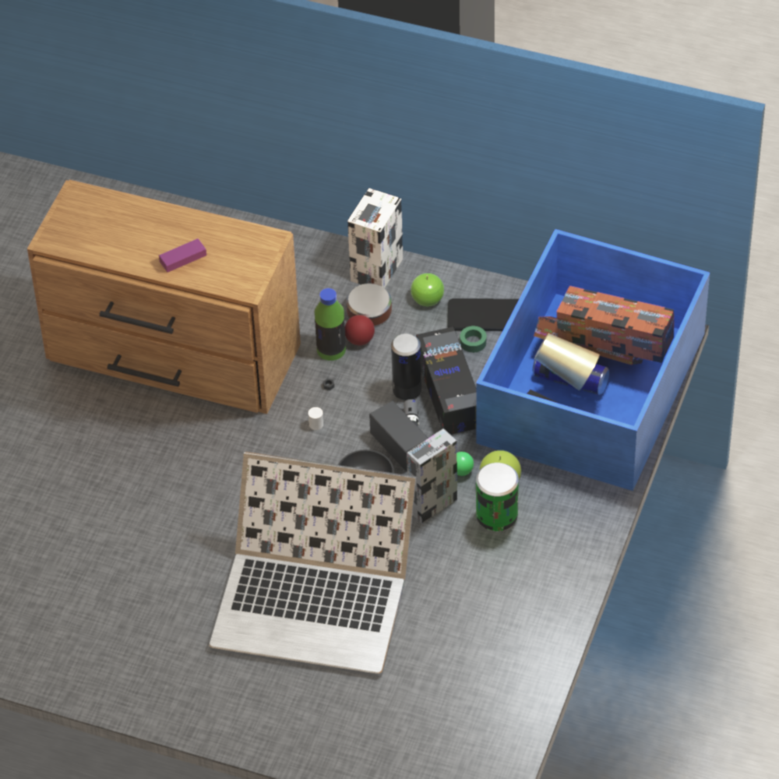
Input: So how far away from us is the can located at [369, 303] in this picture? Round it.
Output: 5.5m
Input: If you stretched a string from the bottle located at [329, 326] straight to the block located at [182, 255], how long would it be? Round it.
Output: 0.3m
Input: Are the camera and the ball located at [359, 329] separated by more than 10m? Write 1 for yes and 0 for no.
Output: 0
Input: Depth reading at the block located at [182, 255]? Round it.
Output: 5.2m
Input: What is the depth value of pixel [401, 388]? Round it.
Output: 5.4m
